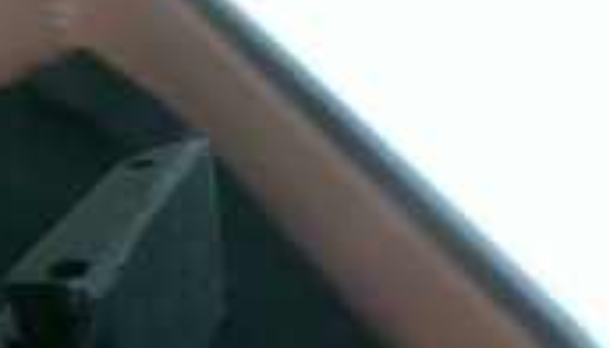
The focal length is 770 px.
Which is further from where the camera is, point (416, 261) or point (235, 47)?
point (235, 47)

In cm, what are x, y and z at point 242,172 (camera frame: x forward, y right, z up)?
(25.4, -1.9, 0.0)

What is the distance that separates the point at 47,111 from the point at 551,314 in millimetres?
198

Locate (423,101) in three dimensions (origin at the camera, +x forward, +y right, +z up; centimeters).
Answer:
(33.7, 5.3, 3.1)

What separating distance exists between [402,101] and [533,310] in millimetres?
185

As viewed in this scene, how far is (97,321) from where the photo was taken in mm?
78

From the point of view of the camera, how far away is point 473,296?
0.586ft

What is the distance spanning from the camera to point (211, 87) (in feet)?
0.821

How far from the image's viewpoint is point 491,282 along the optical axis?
0.172 m

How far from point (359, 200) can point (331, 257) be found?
29mm

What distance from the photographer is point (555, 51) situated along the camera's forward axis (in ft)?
1.206

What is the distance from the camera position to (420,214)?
18.7 centimetres

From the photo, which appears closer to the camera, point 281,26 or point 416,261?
point 416,261

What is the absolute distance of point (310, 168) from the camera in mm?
220

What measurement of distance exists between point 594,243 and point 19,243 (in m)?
0.206

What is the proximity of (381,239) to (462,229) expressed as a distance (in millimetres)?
32

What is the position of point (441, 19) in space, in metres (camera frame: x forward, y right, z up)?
(0.379, 0.067, 0.074)

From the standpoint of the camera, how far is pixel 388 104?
1.098 feet

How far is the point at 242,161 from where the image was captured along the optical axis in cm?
25.1

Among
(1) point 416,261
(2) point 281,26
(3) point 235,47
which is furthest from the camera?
(2) point 281,26

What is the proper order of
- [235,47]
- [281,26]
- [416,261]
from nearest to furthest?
[416,261]
[235,47]
[281,26]

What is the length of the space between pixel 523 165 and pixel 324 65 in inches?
3.87
